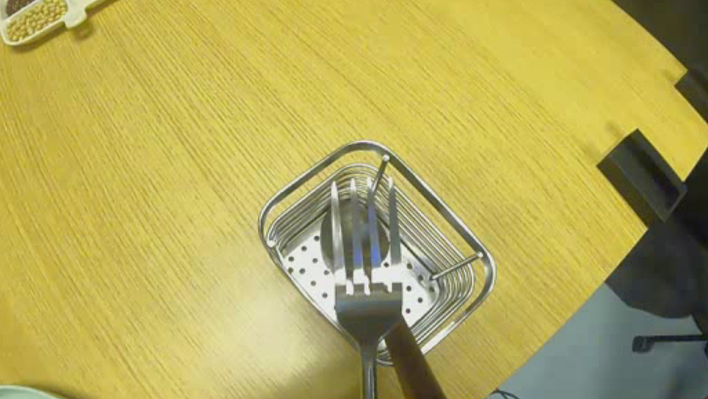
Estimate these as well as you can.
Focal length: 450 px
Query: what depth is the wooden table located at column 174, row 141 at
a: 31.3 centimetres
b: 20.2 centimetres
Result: a: 31.3 centimetres
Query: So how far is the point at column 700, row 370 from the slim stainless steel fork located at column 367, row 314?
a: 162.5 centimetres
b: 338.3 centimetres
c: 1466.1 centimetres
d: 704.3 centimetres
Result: a: 162.5 centimetres
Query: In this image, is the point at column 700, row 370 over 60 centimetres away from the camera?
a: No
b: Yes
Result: b: Yes
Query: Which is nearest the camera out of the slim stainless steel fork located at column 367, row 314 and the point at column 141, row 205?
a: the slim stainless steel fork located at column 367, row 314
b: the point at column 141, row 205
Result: a: the slim stainless steel fork located at column 367, row 314
